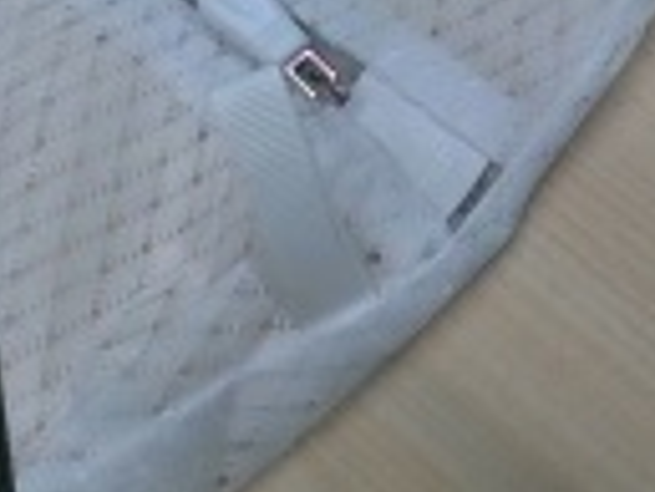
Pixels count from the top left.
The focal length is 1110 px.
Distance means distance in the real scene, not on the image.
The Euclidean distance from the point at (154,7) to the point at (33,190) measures 3cm.
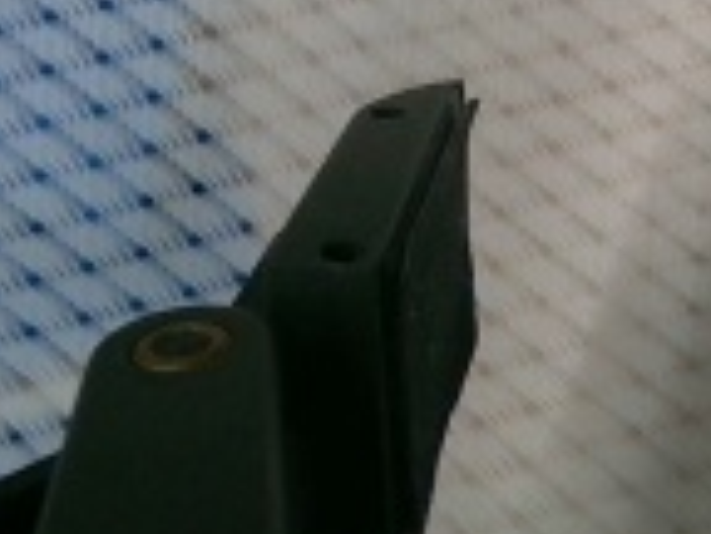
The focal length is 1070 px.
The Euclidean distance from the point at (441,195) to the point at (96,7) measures 8cm.
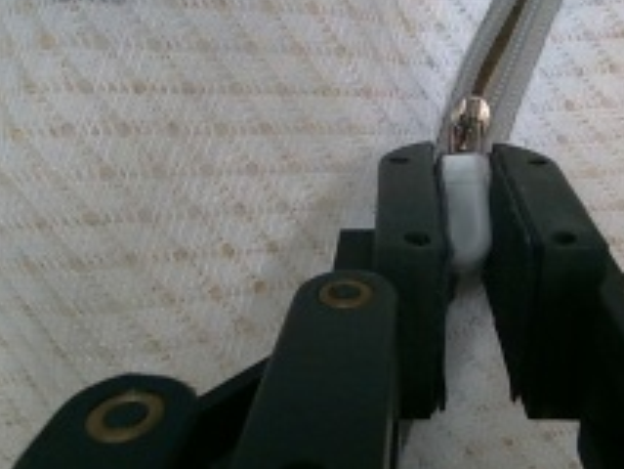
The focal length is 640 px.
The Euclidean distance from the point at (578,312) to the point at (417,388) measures 2cm.
